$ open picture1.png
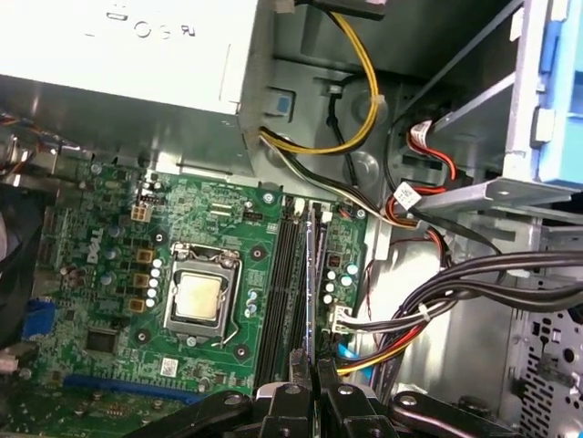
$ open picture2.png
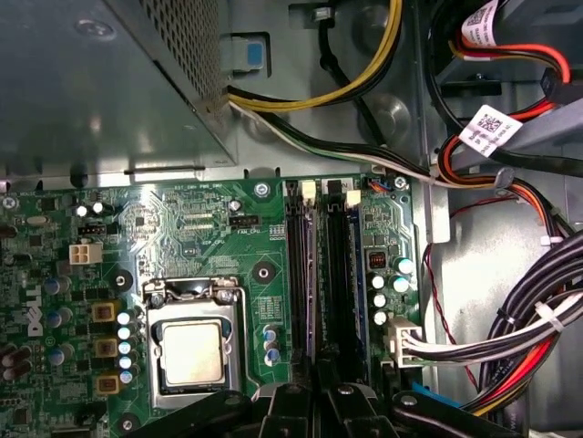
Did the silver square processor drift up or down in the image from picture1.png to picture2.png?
down
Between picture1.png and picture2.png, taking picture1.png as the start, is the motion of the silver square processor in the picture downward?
yes
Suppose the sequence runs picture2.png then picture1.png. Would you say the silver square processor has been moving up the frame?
yes
